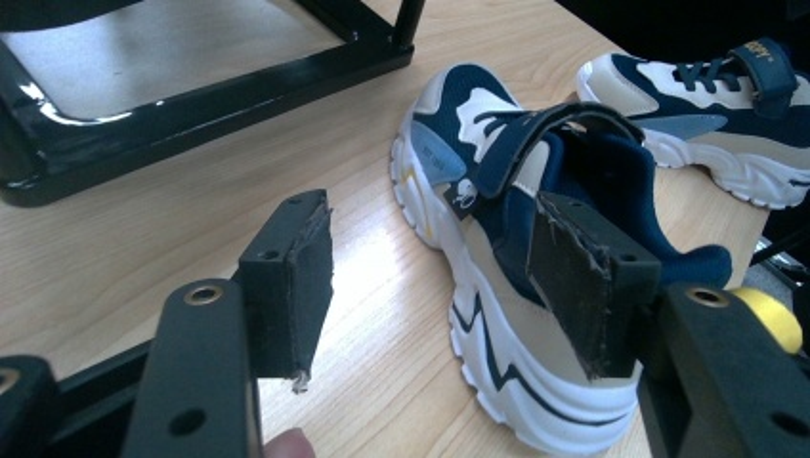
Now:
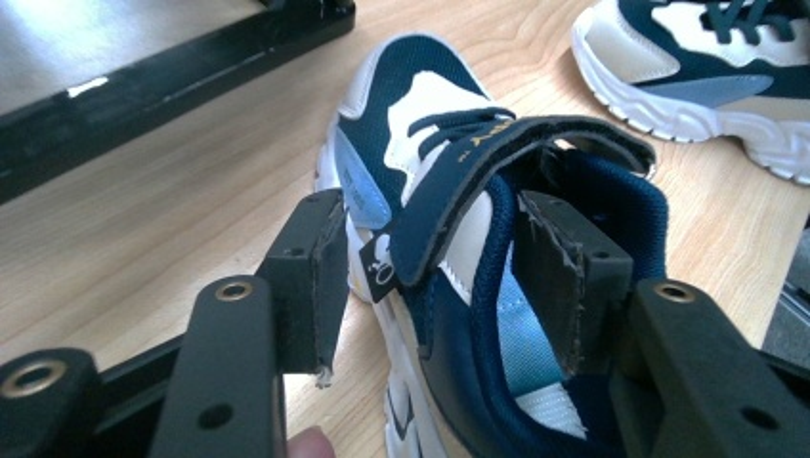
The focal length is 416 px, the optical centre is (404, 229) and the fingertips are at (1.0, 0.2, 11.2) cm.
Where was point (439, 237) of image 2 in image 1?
[514, 165]
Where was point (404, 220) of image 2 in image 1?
[482, 166]
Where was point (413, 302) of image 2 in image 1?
[489, 215]
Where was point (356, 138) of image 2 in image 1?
[434, 125]
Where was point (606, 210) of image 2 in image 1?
[616, 169]
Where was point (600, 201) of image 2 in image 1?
[612, 163]
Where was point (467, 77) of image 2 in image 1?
[506, 95]
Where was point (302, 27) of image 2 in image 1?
[374, 58]
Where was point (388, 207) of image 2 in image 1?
[464, 164]
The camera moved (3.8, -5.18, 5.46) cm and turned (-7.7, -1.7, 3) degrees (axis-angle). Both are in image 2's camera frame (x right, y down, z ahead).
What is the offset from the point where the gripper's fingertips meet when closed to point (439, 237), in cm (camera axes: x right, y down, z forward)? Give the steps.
Match in image 1: (514, 165)
Lens distortion: small
Without the rotation = (514, 165) rotated by (7.7, 1.7, -3) degrees = (526, 99)
Disparity in y = 99 - 237 = -138 px
Pixels from centre = 99 - 229 = -130 px
Depth = (focal length · move down - pixels from centre · move ahead) / disparity = (416 · (-5.18) - (-130) · 5.46) / (-138) = (-2154.88 - (-709.8)) / (-138) = -1445.08 / (-138) = 10.5 cm
Right of the camera = (x - centre x) · depth / focal length = (439 - 404) · 10.5 / 416 = 0.9 cm
Down from the camera = (y - centre y) · depth / focal length = (237 - 229) · 10.5 / 416 = 0.2 cm
Offset = (right, down, depth) - fingertips = (0.9, 0.2, 10.5) - (1.0, 0.2, 11.2) = (-0.1, 0.0, -0.7) cm
Between the fingers? yes
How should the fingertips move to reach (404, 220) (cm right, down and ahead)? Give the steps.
Match in image 1: (482, 166)
Lens distortion: small
Without the rotation = (482, 166) rotated by (7.7, 1.7, -3) degrees = (492, 102)
Disparity in y = 102 - 220 = -118 px
Pixels from centre = 102 - 229 = -127 px
Depth = (focal length · move down - pixels from centre · move ahead) / disparity = (416 · (-5.18) - (-127) · 5.46) / (-118) = (-2154.88 - (-693.42)) / (-118) = -1461.46 / (-118) = 12.4 cm
Right of the camera = (x - centre x) · depth / focal length = (404 - 404) · 12.4 / 416 = 0.0 cm
Down from the camera = (y - centre y) · depth / focal length = (220 - 229) · 12.4 / 416 = -0.3 cm
Offset = (right, down, depth) - fingertips = (0.0, -0.3, 12.4) - (1.0, 0.2, 11.2) = (-1.0, -0.5, 1.2) cm
Between the fingers? maybe
